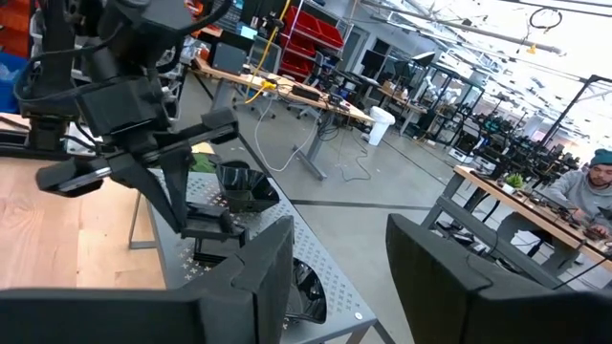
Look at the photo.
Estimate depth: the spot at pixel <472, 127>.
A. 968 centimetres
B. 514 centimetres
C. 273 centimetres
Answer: B.
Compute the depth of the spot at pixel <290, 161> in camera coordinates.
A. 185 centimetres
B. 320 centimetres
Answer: B.
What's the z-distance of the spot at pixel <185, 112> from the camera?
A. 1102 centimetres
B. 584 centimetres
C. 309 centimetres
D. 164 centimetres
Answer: C.
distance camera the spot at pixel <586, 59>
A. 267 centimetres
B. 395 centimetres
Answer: B.
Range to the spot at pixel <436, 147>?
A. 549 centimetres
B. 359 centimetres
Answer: A.
